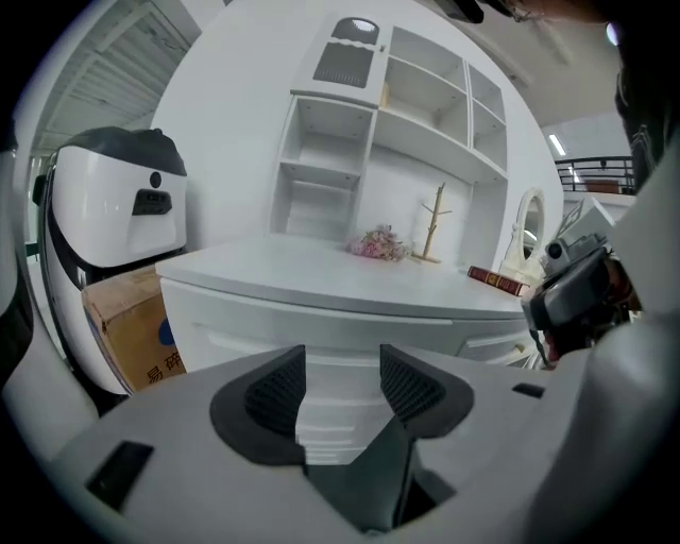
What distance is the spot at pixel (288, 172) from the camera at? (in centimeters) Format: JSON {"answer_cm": 52.0}
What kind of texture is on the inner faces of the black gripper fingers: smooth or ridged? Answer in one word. Ridged
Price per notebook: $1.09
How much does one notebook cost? One notebook costs $1.09.
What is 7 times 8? 7 times 8 is 56.
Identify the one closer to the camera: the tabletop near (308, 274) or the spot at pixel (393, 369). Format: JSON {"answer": "spot at pixel (393, 369)"}
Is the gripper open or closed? The gripper is open.
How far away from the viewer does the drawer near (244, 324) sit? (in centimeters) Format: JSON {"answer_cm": 15.8}
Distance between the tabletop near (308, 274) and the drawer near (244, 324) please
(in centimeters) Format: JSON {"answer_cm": 10.0}
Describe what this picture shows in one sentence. A fisheye view past a gripper shows a white desk with shelves, pink flowers, a small wooden stand and an oval mirror, with a cardboard box and a white and black machine to the left.
